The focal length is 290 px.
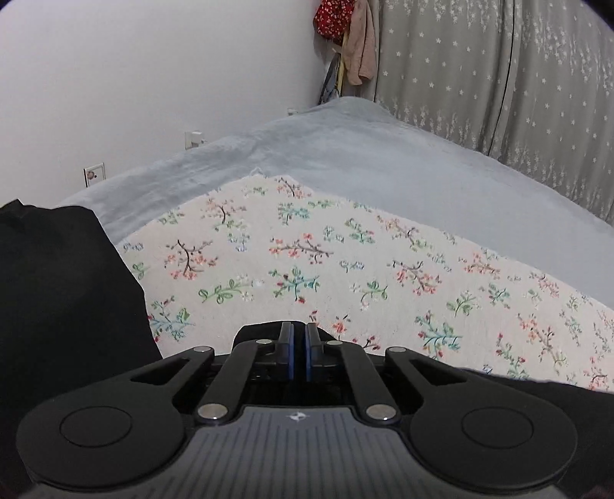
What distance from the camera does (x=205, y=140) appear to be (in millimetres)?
1180

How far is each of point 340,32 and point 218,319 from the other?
204.5cm

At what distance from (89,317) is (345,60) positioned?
206.6 centimetres

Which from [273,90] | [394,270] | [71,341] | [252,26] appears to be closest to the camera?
[71,341]

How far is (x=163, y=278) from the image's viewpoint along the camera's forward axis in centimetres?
23.2

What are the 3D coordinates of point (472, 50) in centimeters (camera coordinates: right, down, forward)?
(111.3, -136.8, 118.1)

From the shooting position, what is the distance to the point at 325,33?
1.47 m

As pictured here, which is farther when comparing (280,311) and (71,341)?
(280,311)

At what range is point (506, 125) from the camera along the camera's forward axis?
1.31 metres

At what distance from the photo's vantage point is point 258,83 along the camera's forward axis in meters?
1.31

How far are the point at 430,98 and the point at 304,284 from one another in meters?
1.92

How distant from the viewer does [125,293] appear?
0.17m

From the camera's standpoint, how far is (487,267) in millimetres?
289

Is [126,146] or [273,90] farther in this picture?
[273,90]

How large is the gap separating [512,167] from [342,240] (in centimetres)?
189.4

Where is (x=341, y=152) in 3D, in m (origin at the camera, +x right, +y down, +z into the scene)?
(0.091, -0.231, 0.559)

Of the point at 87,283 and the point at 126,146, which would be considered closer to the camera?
the point at 87,283

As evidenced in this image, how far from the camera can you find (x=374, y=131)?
2.447 ft

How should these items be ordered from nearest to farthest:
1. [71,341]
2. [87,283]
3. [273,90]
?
[71,341] → [87,283] → [273,90]

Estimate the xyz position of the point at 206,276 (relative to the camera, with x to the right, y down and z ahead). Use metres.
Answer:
(-0.080, 0.011, 0.241)

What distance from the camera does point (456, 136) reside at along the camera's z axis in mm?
1570

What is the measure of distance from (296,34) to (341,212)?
1.69 m

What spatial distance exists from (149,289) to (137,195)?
187 mm
